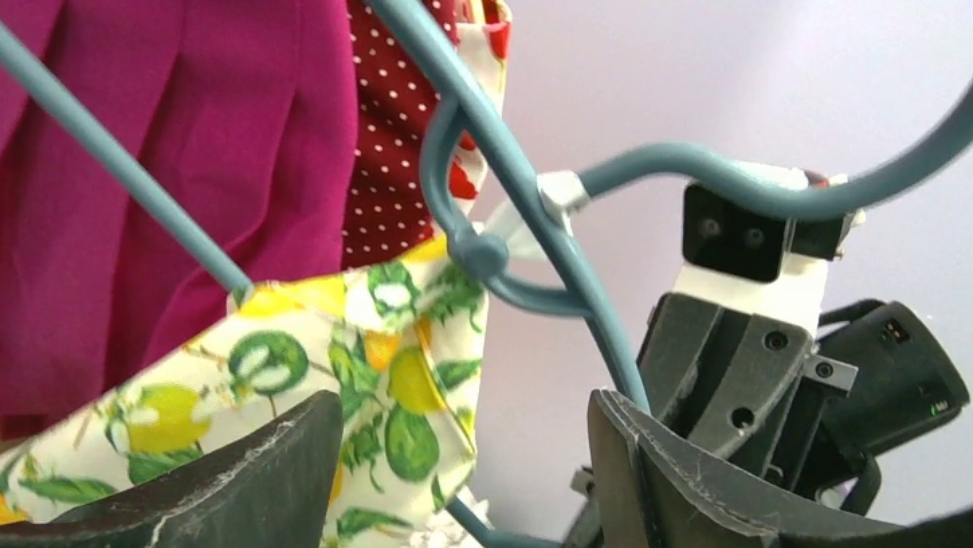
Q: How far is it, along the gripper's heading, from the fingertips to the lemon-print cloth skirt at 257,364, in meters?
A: Roughly 0.010 meters.
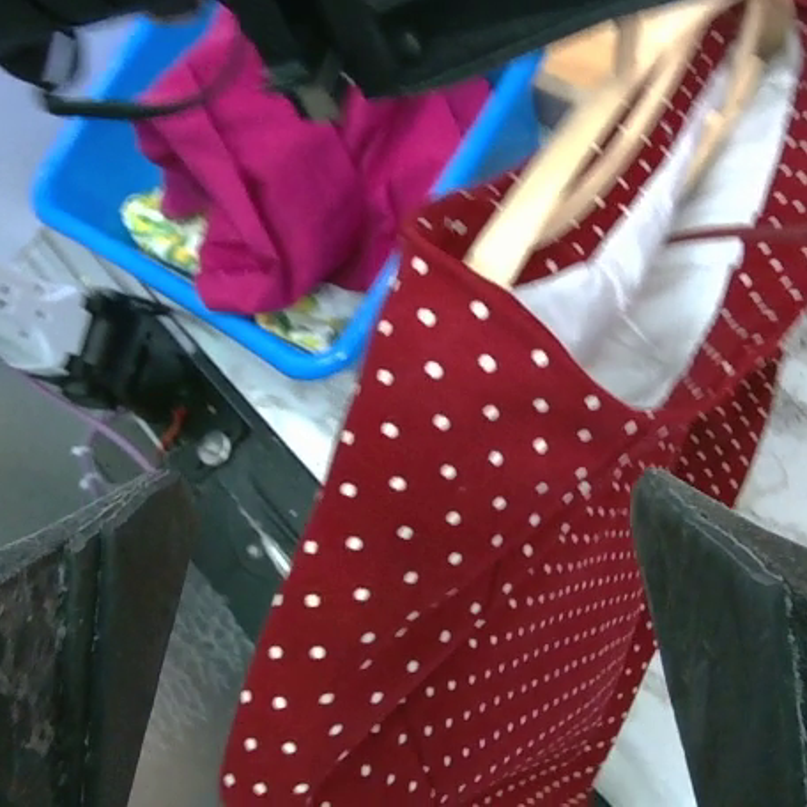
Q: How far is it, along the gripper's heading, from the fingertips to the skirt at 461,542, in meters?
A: Roughly 0.013 meters.
